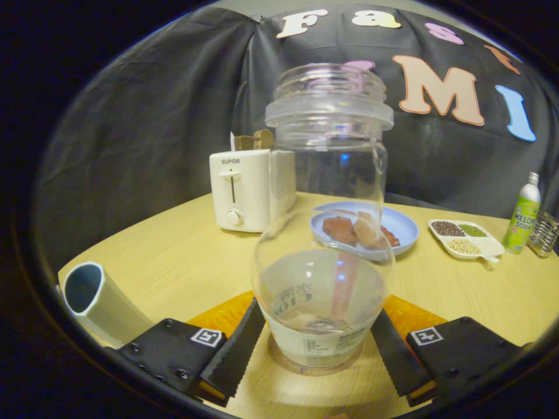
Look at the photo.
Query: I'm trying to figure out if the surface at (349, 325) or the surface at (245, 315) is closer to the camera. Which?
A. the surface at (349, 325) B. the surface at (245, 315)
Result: A.
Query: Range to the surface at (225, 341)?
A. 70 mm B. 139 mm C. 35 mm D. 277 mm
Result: A.
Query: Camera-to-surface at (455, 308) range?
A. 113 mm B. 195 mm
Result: A.
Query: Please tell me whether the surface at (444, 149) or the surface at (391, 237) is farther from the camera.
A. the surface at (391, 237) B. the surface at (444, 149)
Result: B.
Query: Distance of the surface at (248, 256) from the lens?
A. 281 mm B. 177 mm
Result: A.
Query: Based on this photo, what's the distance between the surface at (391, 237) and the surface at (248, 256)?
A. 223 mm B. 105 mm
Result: A.
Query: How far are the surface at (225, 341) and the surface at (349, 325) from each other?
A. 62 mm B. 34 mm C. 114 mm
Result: A.
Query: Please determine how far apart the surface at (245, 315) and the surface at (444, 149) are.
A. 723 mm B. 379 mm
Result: A.
